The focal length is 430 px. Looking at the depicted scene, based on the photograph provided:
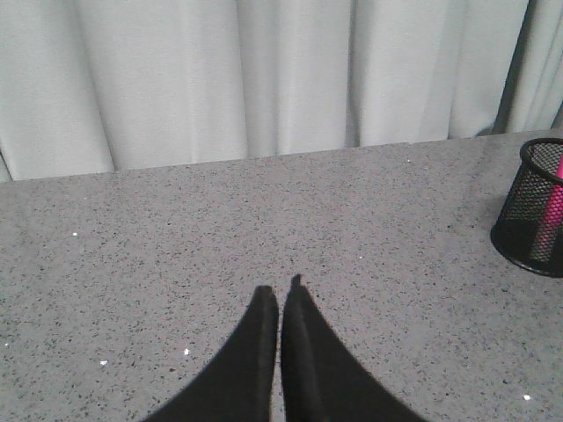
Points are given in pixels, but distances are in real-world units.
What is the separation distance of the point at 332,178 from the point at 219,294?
213 mm

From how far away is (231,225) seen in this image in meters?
0.43

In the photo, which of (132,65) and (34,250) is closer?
(34,250)

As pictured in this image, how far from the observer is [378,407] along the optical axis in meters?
0.06

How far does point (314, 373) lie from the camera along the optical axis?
0.07 metres

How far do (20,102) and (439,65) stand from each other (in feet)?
1.52

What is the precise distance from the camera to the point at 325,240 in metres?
0.42

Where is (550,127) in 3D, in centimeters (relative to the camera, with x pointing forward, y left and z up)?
(66.1, -40.5, 9.9)

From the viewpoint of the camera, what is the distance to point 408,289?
0.37 metres

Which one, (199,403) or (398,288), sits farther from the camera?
(398,288)

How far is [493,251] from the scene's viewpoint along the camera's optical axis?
16.22 inches

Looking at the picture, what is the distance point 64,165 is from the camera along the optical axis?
1.605 ft

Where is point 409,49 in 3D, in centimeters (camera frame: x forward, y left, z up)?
(50.8, -14.8, 16.8)

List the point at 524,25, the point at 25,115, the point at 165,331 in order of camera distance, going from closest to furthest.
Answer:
the point at 165,331 → the point at 25,115 → the point at 524,25

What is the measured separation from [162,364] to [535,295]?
11.98 inches

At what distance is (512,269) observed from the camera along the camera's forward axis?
39.2 centimetres

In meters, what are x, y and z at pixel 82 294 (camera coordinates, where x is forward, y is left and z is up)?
(0.355, 0.162, -0.082)

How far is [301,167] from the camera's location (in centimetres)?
52.9

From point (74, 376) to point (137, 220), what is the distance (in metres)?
0.17

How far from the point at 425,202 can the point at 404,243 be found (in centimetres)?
7.9

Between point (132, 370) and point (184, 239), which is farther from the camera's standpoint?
point (184, 239)

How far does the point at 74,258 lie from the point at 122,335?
102 millimetres

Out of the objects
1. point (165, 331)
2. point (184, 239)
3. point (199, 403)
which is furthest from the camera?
point (184, 239)
